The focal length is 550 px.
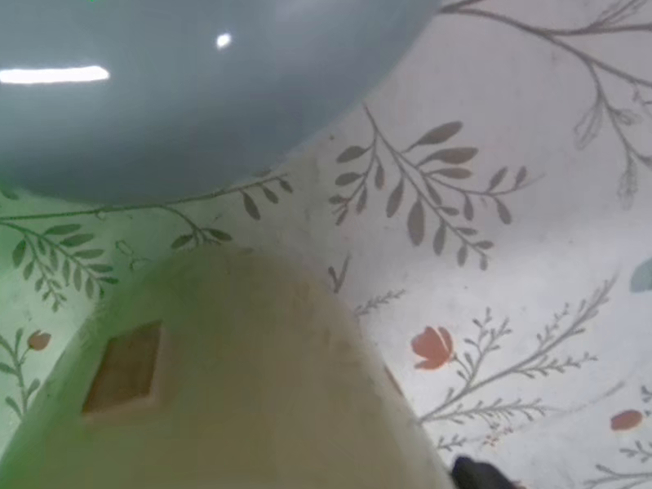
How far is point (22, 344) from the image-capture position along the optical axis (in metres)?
0.143

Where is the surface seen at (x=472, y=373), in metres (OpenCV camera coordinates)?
(0.039, 0.033, 0.170)

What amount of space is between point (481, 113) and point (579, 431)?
0.093 m

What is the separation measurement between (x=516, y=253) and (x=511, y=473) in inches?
2.48

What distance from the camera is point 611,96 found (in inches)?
6.08

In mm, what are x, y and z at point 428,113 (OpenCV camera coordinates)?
(25, -32, 147)

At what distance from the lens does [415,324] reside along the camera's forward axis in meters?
0.162

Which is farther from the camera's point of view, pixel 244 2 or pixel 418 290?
pixel 418 290

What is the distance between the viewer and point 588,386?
17.7 cm

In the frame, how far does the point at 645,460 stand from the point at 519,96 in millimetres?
109

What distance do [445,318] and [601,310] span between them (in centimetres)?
4.3

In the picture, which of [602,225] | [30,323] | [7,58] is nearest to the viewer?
[7,58]

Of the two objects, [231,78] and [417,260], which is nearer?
[231,78]

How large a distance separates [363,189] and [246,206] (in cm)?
3.1

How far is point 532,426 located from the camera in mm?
178

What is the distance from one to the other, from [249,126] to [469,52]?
0.107 metres

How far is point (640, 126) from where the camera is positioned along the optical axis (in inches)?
6.23

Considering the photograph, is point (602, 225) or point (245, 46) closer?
point (245, 46)

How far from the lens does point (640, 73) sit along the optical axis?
154 millimetres

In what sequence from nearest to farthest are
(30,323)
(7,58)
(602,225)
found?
(7,58)
(30,323)
(602,225)

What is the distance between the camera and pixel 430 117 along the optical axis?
147 millimetres

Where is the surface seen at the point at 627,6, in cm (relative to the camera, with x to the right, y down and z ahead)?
(7.3, -5.6, 14.9)

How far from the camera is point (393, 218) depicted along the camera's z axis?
0.502ft
